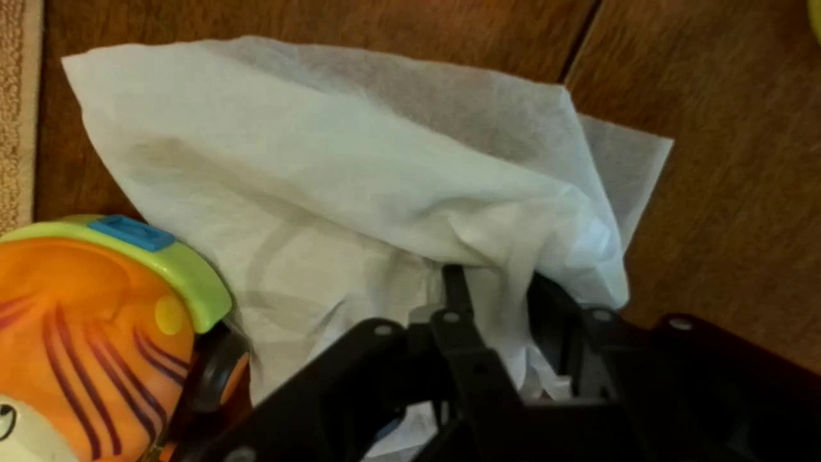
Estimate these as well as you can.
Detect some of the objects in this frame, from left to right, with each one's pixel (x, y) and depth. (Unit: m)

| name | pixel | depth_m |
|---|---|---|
| beige rug | [21, 22] | 0.156 |
| orange toy | [97, 345] | 0.132 |
| yellow object | [170, 316] | 0.145 |
| yellow object | [207, 299] | 0.162 |

